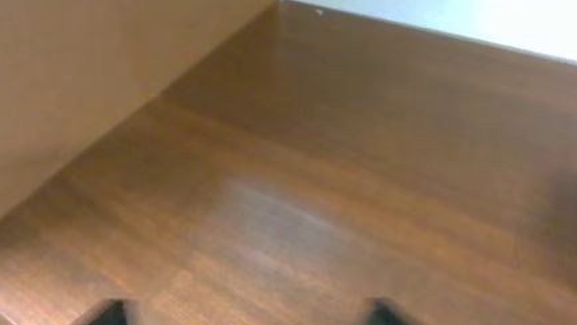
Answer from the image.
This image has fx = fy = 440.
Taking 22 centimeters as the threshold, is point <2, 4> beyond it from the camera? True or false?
True.
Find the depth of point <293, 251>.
49.6 centimeters.
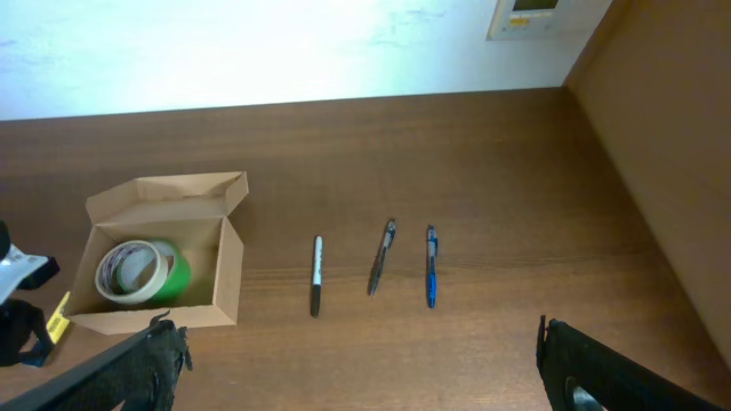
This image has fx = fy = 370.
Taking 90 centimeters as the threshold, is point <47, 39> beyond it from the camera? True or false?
False.
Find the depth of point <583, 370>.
7.7 centimeters.
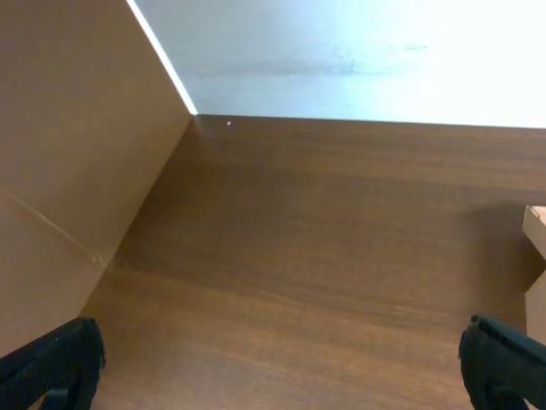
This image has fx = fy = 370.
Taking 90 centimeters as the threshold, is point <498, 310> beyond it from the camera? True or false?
False.
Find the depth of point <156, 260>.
71.0 centimeters.
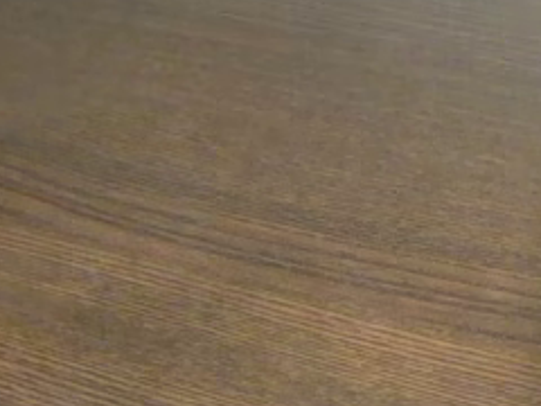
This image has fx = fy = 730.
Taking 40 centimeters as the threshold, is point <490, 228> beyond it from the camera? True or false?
False.
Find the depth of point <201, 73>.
38.3 centimeters.
